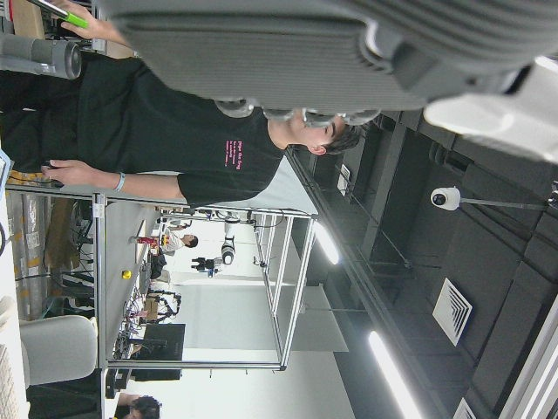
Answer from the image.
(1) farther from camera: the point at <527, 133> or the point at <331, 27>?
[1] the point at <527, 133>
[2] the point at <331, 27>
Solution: 1
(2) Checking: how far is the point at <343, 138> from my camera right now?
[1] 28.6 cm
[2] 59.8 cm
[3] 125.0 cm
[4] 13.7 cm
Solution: 3
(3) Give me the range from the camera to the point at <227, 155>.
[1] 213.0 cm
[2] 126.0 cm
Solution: 2
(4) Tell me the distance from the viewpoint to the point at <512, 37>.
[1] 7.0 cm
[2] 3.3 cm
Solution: 1
